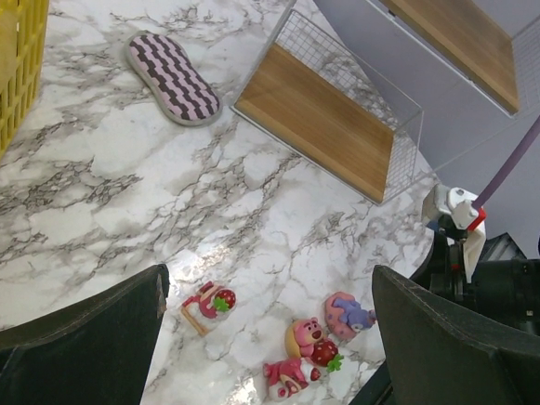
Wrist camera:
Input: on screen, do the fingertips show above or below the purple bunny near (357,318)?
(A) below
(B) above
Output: B
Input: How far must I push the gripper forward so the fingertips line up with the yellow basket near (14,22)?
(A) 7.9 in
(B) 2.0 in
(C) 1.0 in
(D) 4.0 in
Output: A
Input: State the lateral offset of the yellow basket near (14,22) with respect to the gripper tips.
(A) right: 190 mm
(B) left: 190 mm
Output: B
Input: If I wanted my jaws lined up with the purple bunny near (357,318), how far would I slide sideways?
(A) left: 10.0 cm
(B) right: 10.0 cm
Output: B
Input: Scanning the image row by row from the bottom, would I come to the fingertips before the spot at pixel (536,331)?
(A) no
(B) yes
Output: A
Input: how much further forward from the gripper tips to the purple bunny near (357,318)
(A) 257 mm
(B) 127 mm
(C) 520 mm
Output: B
